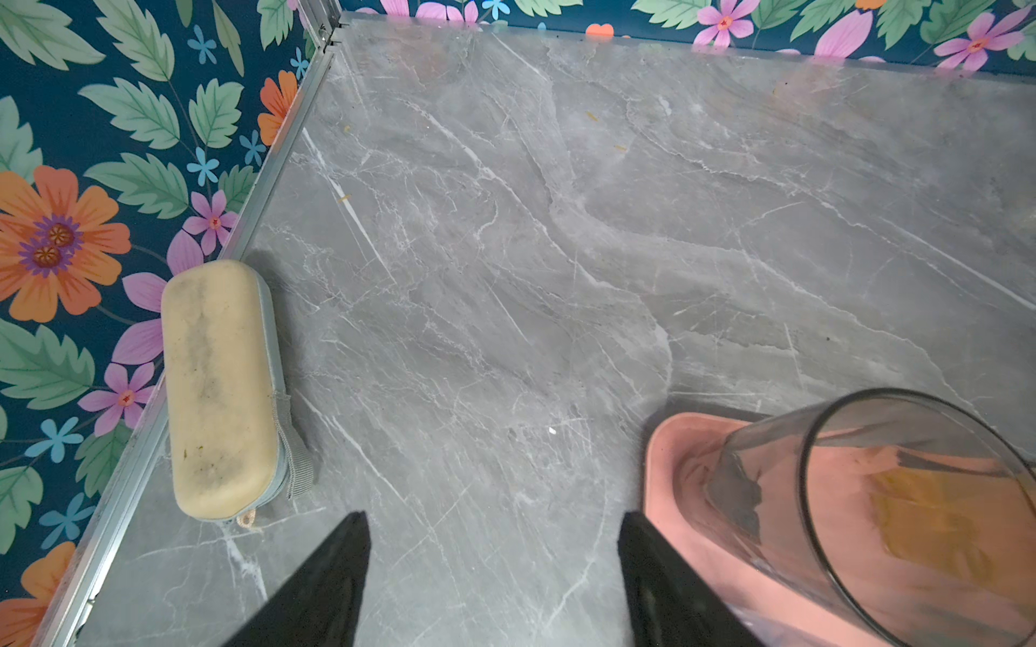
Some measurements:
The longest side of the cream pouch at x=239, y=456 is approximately 174 millimetres.
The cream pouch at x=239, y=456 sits 236 millimetres from the camera.
